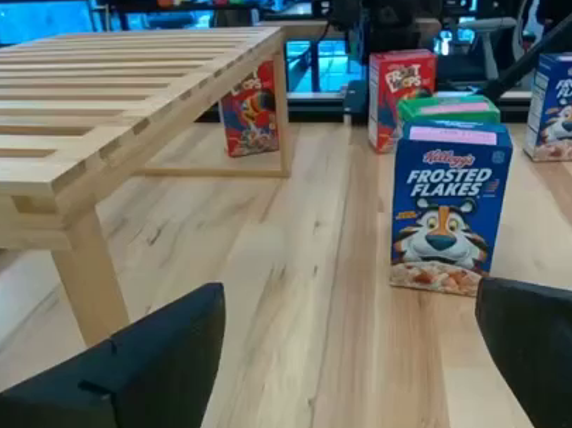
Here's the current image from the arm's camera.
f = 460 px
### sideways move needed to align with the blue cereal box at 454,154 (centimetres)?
8.9 centimetres to the right

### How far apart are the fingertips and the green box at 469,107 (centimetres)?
approx. 29.7 centimetres

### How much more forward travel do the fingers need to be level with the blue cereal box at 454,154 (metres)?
approx. 0.210 metres

